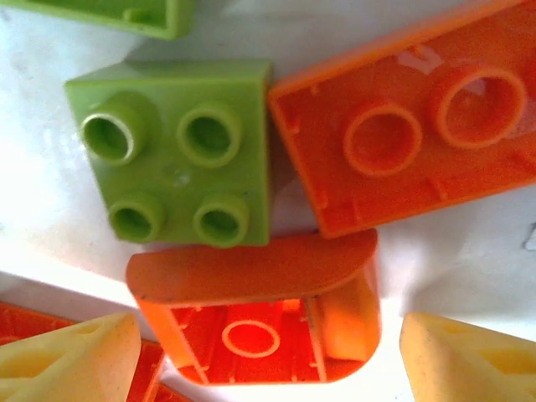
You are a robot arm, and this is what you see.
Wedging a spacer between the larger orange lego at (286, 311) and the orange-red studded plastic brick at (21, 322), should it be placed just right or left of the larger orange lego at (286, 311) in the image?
left
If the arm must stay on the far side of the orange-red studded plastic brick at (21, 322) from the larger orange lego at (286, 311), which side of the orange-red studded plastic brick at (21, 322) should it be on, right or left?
left
